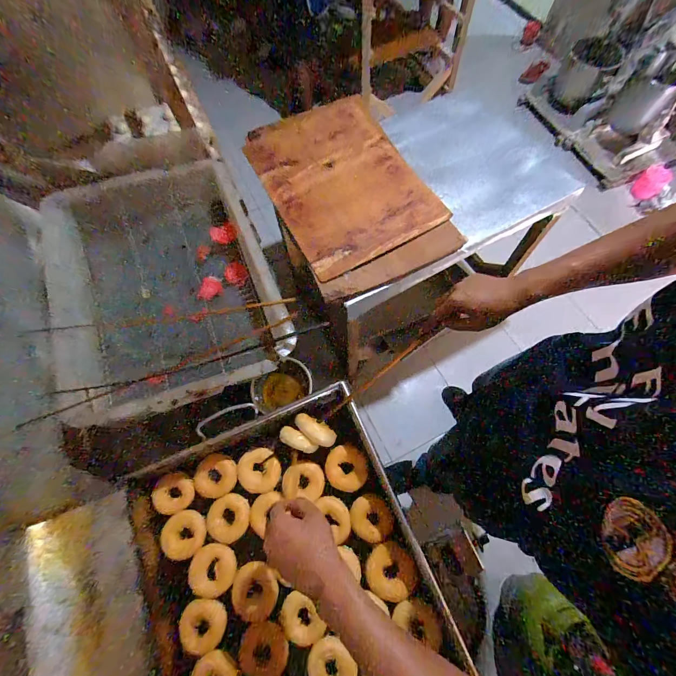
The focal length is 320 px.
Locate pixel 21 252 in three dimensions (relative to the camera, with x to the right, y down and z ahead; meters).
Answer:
(-0.708, -0.191, 0.727)

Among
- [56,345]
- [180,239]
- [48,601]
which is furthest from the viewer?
[180,239]

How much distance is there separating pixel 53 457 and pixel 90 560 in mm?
202

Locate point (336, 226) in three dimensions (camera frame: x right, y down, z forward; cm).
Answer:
(-0.5, -31.3, 91.4)

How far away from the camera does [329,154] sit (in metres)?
1.095

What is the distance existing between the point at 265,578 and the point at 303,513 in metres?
0.131

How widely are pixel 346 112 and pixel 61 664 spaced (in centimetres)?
133.8

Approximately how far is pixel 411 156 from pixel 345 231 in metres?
0.489

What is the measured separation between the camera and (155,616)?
60.7cm

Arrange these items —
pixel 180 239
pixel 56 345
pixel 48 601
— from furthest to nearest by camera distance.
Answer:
pixel 180 239 → pixel 56 345 → pixel 48 601

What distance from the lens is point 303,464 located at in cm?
69.9

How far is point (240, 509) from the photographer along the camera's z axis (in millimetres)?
701

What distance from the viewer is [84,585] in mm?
570

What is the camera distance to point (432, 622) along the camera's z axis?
578 mm

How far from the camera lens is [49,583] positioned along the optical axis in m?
0.543

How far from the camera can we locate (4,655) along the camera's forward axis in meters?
0.474

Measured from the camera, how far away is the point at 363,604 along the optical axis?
614mm

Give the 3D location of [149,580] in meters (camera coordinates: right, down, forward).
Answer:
(-0.364, 0.469, 0.627)

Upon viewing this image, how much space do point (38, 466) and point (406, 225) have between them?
39.23 inches

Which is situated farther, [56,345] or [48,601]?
[56,345]

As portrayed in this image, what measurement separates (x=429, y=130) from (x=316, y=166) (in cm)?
37.2

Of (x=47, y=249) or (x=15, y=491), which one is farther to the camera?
(x=47, y=249)

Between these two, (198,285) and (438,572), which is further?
(198,285)
